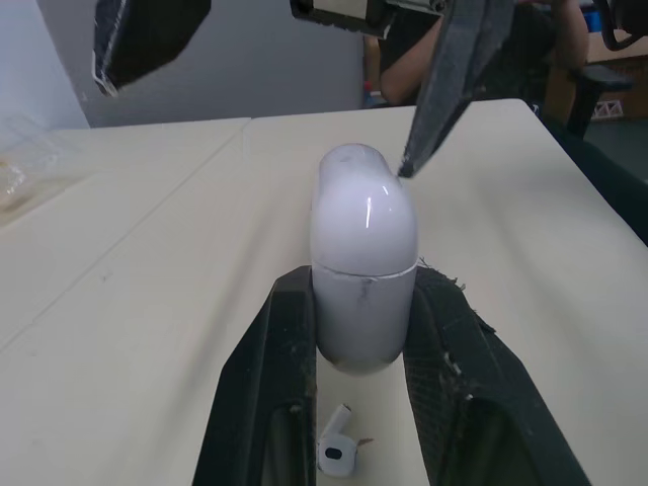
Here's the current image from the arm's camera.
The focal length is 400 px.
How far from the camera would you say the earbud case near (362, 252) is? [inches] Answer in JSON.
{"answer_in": 2.7}
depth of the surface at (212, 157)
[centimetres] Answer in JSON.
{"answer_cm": 53.0}
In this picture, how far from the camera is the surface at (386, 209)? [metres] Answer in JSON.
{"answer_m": 0.071}
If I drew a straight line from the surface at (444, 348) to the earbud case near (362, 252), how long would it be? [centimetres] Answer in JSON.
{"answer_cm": 2.1}
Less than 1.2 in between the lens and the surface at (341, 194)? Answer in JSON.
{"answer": false}
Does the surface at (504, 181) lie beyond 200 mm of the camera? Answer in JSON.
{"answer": true}
